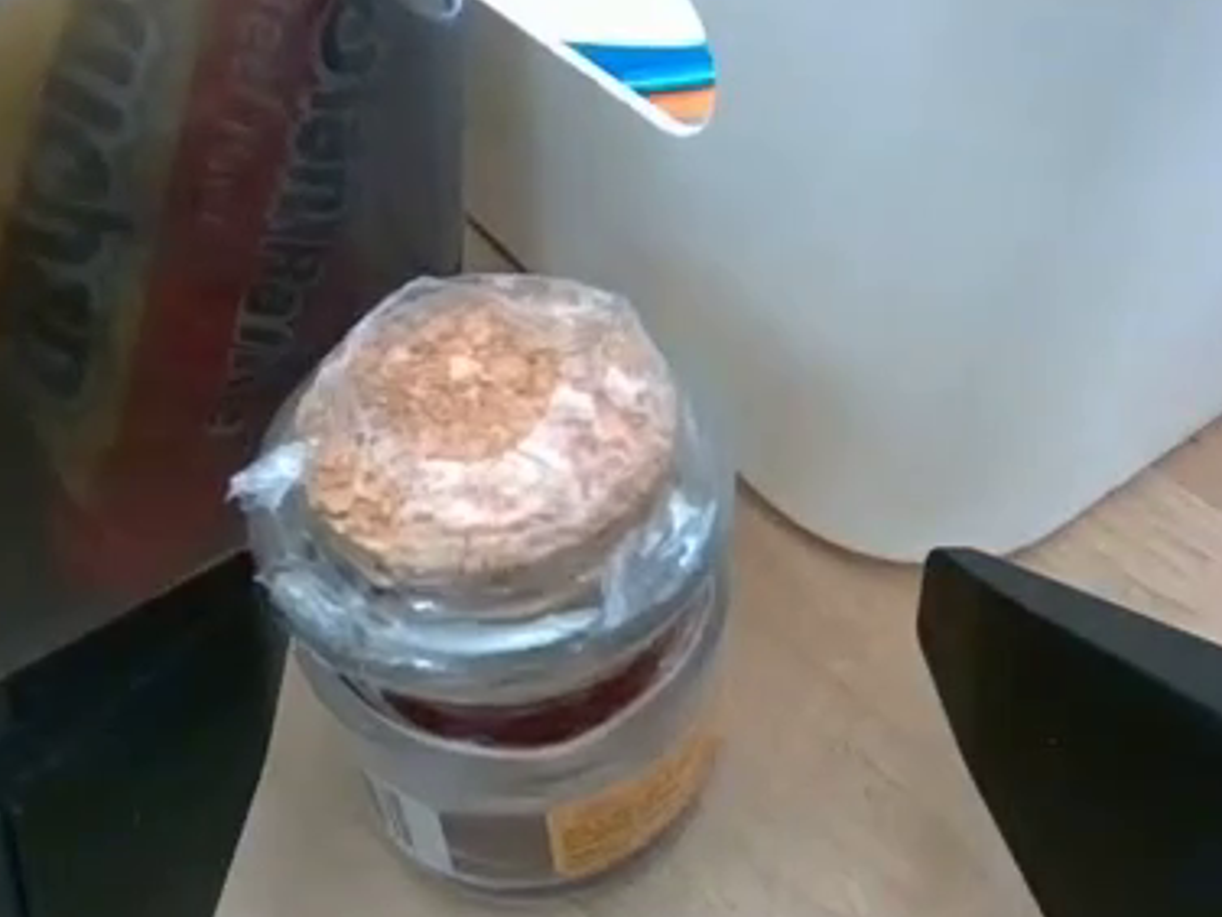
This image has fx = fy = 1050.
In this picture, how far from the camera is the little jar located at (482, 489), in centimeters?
7.4 cm.
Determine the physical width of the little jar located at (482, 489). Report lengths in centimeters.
3.6 cm.
